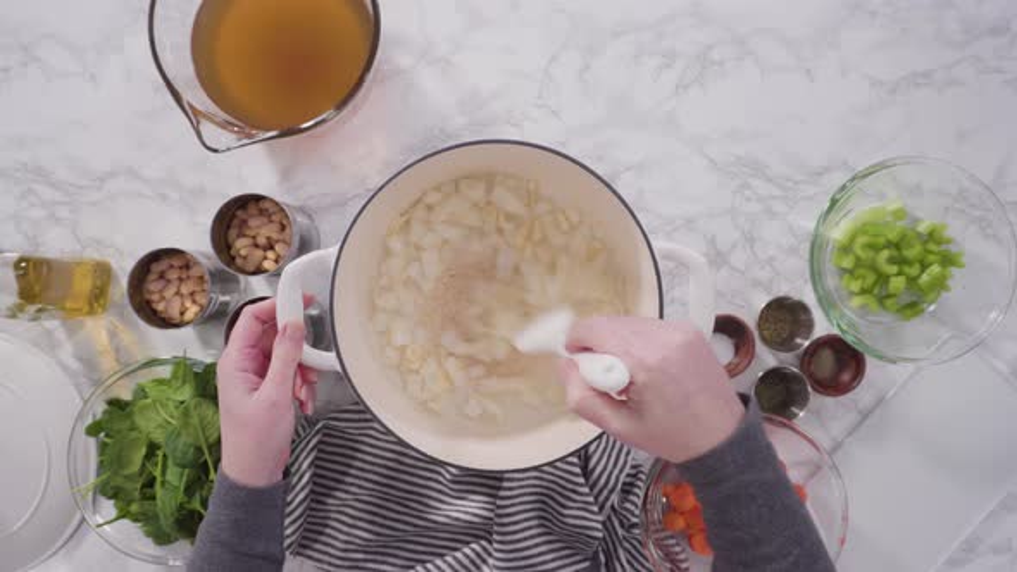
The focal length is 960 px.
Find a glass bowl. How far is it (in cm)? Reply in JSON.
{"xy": [90, 467], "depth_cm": 81.4}
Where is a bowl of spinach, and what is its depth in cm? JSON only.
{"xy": [147, 457], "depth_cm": 77.0}
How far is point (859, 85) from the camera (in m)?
0.816
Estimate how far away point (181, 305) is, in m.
0.789
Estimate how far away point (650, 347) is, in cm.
62.6
